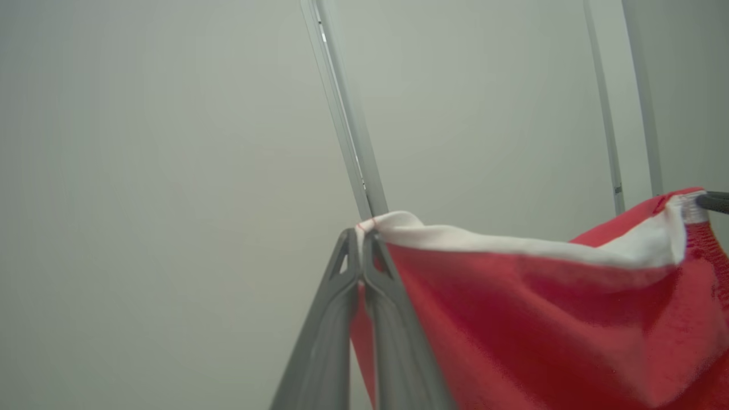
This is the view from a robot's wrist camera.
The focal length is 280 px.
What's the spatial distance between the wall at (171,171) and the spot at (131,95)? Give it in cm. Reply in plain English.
Measured in 3D, the distance from the wall at (171,171) to the spot at (131,95) is 13.2 cm.

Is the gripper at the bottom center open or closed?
The gripper is closed.

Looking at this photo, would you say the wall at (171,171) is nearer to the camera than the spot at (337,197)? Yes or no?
Yes

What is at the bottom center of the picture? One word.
Gripper

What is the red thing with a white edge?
A piece of fabric

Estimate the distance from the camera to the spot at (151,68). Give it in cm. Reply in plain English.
From the viewpoint of this photo, the spot at (151,68) is 44.7 cm away.

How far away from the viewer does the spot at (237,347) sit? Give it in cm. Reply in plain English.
The camera sees the spot at (237,347) at a depth of 52.0 cm.

